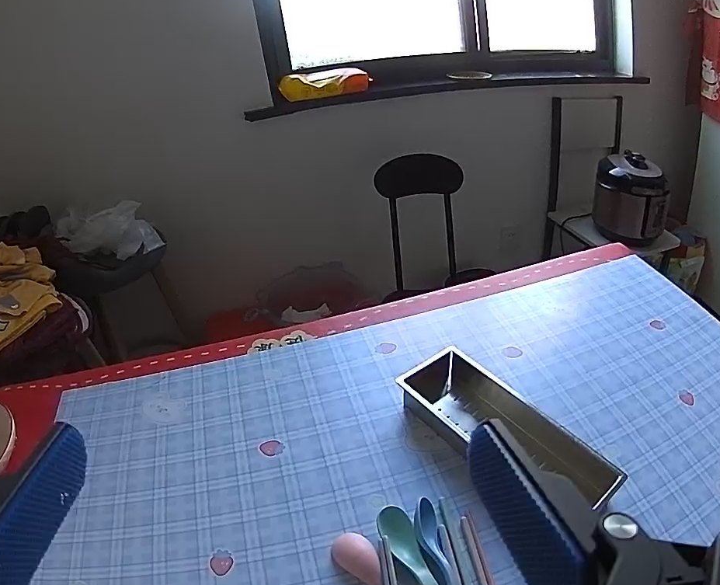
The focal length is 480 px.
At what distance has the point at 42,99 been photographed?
3.247 ft

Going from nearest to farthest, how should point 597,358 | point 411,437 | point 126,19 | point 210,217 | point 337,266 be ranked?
point 411,437 → point 597,358 → point 126,19 → point 210,217 → point 337,266

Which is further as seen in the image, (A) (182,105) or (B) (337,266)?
(B) (337,266)

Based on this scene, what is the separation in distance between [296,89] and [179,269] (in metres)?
0.621

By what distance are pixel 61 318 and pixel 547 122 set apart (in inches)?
61.92

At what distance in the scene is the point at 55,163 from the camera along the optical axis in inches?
42.49

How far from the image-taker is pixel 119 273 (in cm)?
101.2

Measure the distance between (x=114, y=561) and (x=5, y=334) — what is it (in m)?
0.539

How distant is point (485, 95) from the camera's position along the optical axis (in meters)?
1.398

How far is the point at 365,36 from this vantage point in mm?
1332

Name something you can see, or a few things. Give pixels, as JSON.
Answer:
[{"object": "steel tray", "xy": [508, 419]}]

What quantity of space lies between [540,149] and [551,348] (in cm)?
113.7

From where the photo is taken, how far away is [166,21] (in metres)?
1.023

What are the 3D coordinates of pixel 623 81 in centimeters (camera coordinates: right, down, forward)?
(105.0, -79.4, 152.2)

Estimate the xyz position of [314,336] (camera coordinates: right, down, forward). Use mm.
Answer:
(-68, 66, 713)

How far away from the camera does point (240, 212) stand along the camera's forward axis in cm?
132.7

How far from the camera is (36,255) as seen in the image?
90.3 cm

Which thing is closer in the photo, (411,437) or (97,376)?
(411,437)
